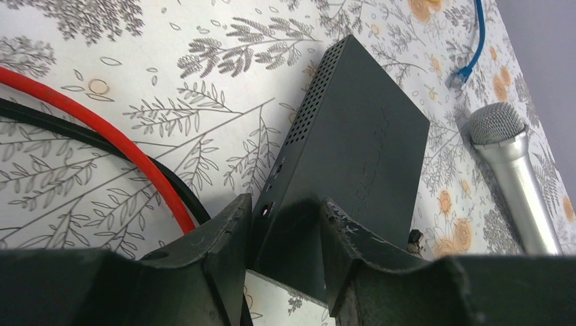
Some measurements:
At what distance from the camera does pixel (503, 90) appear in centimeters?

About 40.2 cm

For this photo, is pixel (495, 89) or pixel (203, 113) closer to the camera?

Pixel (203, 113)

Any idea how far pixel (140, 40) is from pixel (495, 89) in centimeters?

About 42.7 cm

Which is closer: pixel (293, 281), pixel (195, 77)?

Pixel (293, 281)

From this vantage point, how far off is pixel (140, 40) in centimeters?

About 14.5 cm

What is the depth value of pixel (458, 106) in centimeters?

About 31.8 cm

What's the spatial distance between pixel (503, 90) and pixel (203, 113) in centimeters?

About 43.0 cm

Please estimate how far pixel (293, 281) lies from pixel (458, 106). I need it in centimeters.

About 28.4 cm

